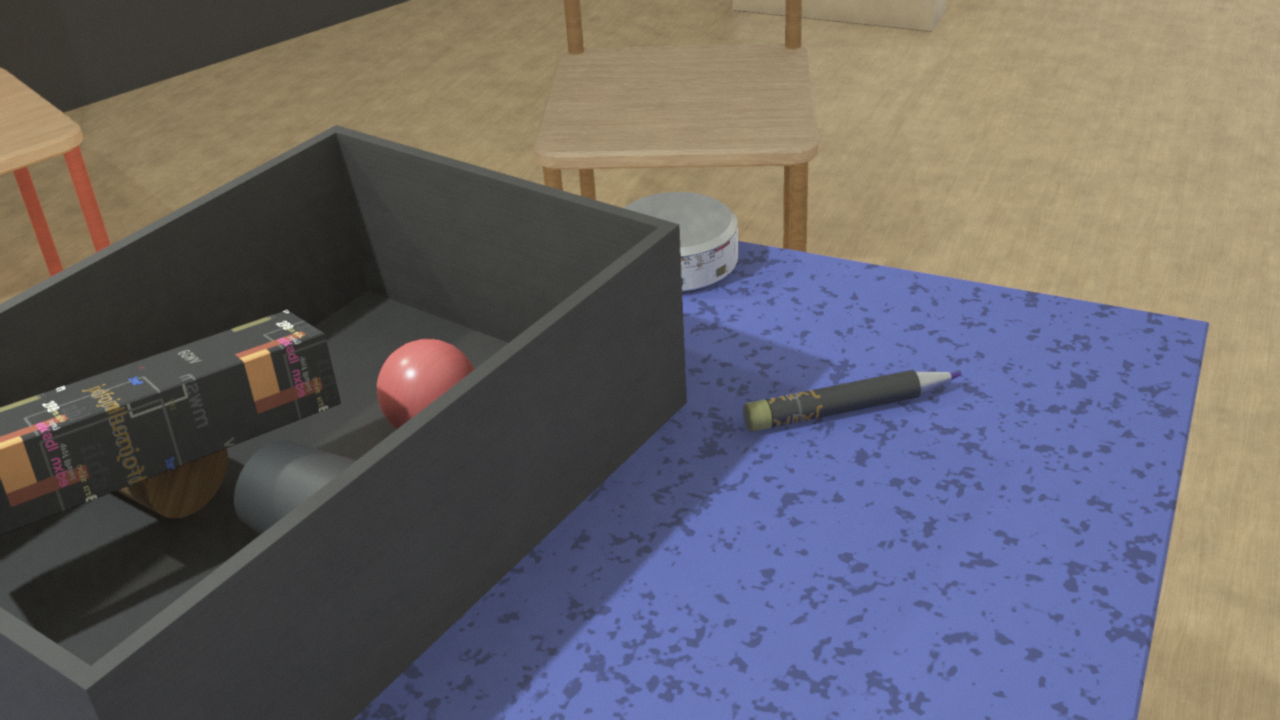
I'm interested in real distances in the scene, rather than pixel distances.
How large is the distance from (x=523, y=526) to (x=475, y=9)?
339.0cm

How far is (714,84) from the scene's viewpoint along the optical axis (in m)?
2.217

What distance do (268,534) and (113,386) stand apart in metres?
0.176

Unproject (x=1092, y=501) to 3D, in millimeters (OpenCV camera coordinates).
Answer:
(236, 74, 701)

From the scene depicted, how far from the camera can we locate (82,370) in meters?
0.735

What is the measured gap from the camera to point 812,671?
0.617 meters

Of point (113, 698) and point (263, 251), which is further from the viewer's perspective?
point (263, 251)

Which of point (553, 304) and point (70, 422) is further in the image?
point (553, 304)

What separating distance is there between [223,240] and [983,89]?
2732 millimetres

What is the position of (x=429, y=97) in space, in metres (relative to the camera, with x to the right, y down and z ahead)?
(-0.528, -0.659, 3.370)

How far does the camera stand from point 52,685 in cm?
49.3

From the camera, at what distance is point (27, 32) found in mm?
3274

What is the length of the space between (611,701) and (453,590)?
9.5 centimetres

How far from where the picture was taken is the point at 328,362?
0.697 meters

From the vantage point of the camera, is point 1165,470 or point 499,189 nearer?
point 1165,470

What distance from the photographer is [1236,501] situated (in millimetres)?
2000

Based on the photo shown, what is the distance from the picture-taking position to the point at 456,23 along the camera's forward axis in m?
3.780
